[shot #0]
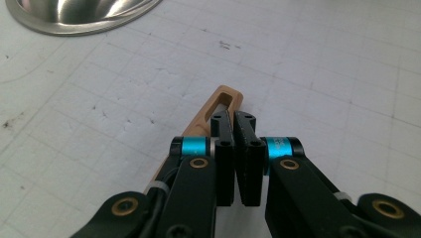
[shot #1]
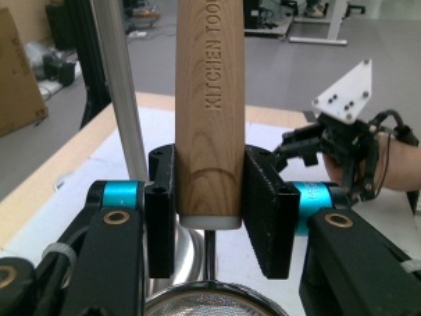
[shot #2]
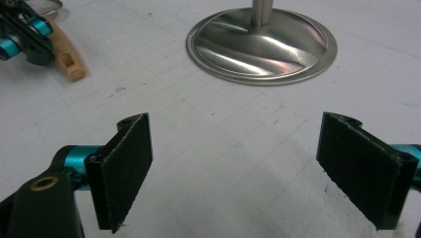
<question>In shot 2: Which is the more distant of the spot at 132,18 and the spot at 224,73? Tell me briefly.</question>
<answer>The spot at 132,18, by depth.</answer>
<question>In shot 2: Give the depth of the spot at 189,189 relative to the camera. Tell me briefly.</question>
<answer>Around 0.125m.</answer>
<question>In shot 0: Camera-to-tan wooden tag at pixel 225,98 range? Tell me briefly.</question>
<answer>Looks like 0.117m.</answer>
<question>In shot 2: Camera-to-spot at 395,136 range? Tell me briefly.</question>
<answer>Roughly 0.141m.</answer>
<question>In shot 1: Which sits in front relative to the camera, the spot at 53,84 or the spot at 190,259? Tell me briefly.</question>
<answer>I'd say the spot at 190,259.</answer>
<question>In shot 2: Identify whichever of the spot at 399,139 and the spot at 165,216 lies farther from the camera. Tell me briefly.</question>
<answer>The spot at 399,139 lies farther out.</answer>
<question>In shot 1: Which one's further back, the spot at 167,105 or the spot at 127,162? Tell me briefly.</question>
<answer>The spot at 167,105 is further.</answer>
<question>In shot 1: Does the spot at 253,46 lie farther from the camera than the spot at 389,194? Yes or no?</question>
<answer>yes</answer>
